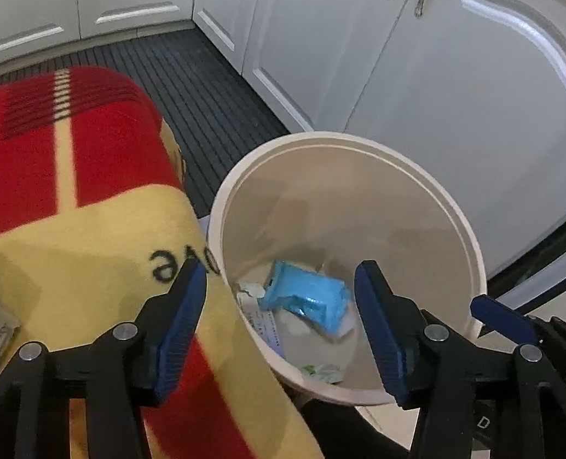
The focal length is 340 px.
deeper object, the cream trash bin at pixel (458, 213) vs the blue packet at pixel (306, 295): the blue packet
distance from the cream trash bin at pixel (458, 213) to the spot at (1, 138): 41.8 cm
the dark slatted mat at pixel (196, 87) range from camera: 100.2 cm
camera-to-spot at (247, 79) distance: 97.7 cm
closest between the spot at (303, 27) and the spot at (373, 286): the spot at (373, 286)
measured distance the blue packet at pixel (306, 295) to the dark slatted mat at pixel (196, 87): 83.4 cm
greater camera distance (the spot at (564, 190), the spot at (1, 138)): the spot at (564, 190)
